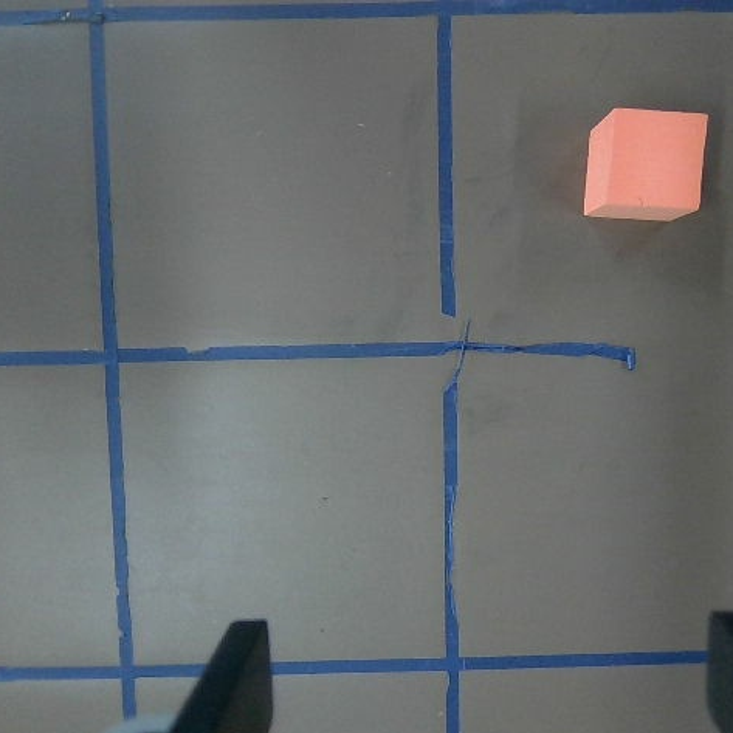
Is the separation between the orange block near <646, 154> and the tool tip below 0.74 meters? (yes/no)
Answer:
Yes.
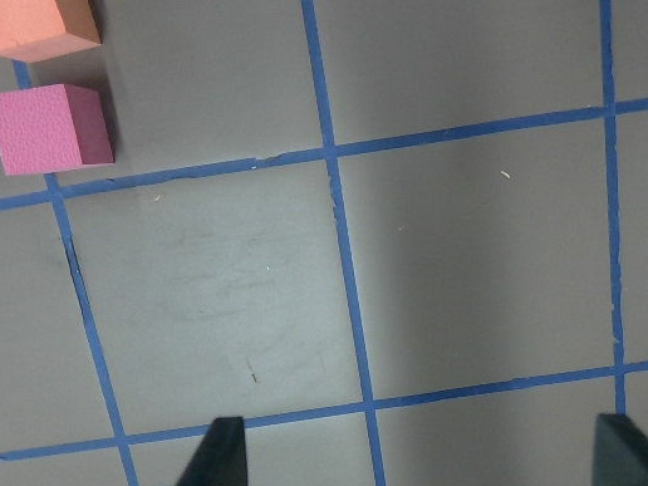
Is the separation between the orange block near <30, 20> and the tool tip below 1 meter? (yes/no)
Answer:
Yes.
